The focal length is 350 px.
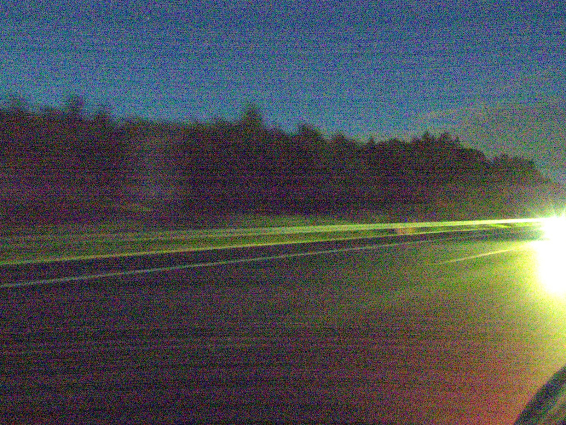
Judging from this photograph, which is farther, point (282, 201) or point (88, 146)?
point (282, 201)

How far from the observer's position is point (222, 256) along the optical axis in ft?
36.6

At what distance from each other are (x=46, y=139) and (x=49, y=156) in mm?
1066

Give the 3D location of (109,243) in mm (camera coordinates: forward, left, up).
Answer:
(11664, 5822, -1000)

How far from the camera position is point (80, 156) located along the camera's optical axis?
2549 centimetres

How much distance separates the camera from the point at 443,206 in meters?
36.9

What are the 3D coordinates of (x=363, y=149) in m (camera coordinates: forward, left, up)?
(53.17, -12.10, 9.05)

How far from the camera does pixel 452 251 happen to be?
516 inches

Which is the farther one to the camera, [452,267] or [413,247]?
[413,247]

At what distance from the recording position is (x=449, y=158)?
74996 mm

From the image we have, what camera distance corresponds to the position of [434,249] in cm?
1395

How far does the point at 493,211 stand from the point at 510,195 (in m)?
18.3

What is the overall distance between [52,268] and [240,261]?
4740mm

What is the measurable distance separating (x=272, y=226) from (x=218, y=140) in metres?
19.6

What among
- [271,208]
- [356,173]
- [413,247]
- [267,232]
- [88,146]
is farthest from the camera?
[356,173]

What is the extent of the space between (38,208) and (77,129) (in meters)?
7.85

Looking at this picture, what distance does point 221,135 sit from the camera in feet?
108

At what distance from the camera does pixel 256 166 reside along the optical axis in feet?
113

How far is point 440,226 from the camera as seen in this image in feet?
89.6

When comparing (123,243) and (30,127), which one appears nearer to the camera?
(123,243)

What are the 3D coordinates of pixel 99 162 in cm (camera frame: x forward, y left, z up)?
(2413, 1282, 337)

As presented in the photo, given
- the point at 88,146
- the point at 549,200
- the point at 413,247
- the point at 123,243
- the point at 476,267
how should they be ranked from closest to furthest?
the point at 476,267
the point at 123,243
the point at 413,247
the point at 88,146
the point at 549,200

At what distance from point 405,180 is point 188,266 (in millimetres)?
42729
